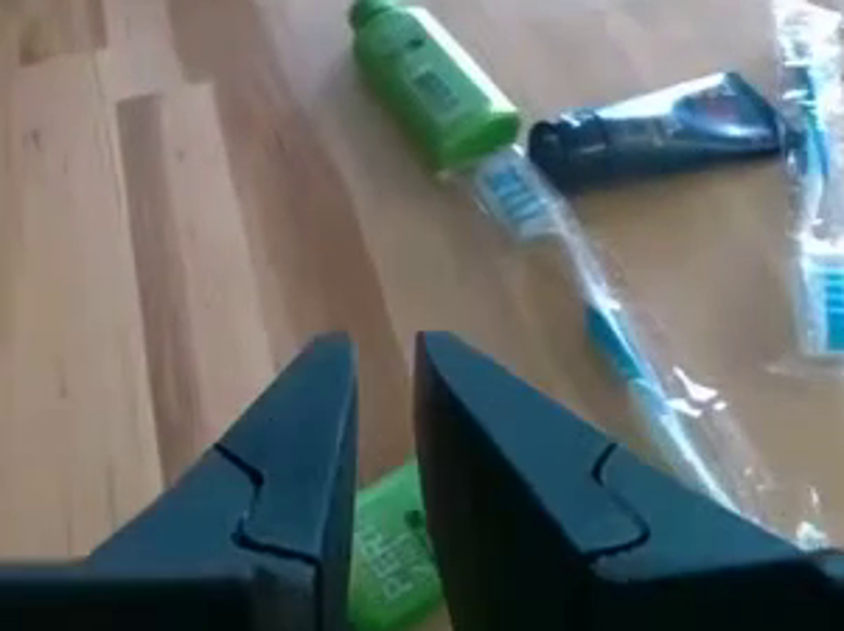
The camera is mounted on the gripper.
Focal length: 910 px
**Question:** Am I right that the green bottle near (433, 82) is wider than 5cm? True or false?
**Answer:** False.

**Question:** How far from the camera would you say the blue tube near (663, 133) is? In cm, please.
**Answer:** Around 33.9cm.

**Question:** In this picture, how far from the camera is the green bottle near (433, 82)? In cm, please.
**Answer:** Around 35.9cm.

